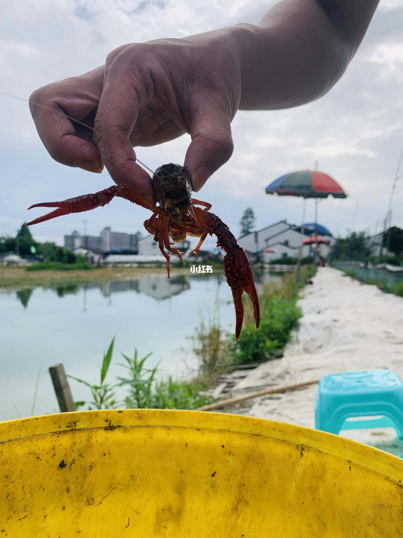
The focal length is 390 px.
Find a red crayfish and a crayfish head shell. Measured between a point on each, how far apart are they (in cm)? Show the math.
Red crayfish: pixel (176, 226), depth ≈ 28.1 cm
Crayfish head shell: pixel (172, 187), depth ≈ 26.9 cm
Difference in the image plane ≈ 2.6 cm
Depth difference = 28.1 − 26.9 = 1.2 cm
Straight-line distance = √(difference in the image plane² + depth difference²) = √(2.6² + 1.2²) = 2.9 cm
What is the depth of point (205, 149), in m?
0.261
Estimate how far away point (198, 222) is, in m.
0.285
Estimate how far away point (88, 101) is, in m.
0.272
